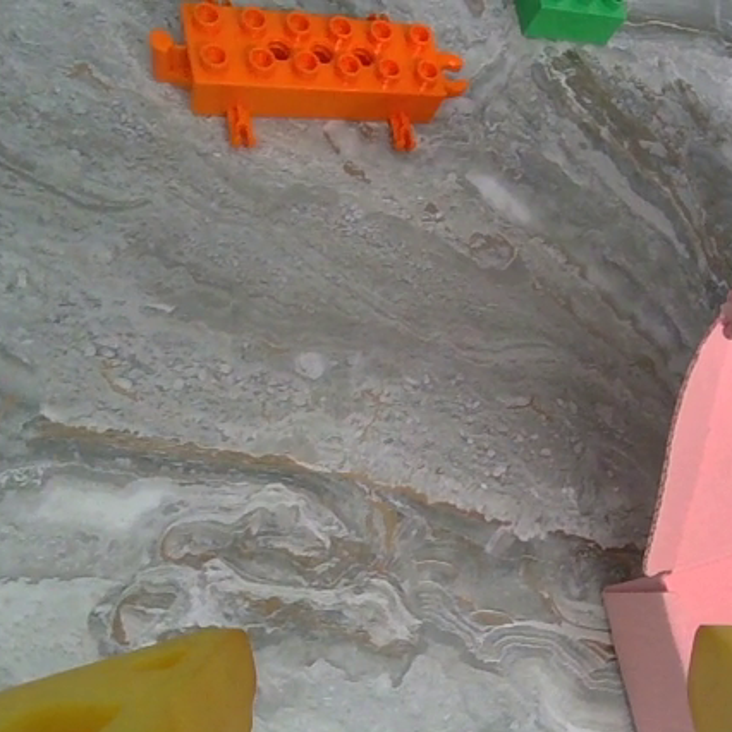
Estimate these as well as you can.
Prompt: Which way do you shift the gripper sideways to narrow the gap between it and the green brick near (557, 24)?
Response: right

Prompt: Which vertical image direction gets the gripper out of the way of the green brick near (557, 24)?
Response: down

